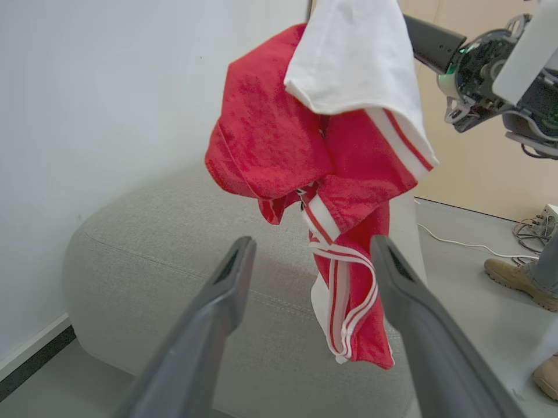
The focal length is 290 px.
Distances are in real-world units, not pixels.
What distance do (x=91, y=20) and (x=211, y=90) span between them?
388 mm

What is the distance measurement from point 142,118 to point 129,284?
42.1 centimetres

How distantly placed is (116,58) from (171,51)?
157 mm

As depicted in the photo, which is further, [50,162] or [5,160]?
[50,162]

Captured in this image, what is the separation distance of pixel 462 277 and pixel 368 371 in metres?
0.877

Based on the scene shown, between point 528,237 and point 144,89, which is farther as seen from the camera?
point 528,237

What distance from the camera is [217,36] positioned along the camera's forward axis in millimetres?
835

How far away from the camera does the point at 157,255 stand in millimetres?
399

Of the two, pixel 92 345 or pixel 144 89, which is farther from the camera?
pixel 144 89

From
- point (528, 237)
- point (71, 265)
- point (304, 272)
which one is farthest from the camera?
point (528, 237)

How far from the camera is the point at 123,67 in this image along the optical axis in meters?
0.589

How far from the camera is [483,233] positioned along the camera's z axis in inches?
52.51

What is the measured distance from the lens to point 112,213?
1.508 ft

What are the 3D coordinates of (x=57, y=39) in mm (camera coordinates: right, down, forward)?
(-345, -265, 468)

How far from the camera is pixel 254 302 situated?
0.353 metres

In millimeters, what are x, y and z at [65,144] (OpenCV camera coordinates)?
(-369, -111, 522)

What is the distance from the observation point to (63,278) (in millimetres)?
450

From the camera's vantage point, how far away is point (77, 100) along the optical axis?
0.521 m

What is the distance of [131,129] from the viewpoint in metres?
0.644

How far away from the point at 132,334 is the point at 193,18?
72.6 cm

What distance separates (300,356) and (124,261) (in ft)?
0.884

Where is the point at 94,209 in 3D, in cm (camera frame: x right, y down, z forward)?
(-37.5, 0.3, 60.8)

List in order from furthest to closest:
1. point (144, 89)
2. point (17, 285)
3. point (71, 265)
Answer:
point (144, 89) → point (17, 285) → point (71, 265)
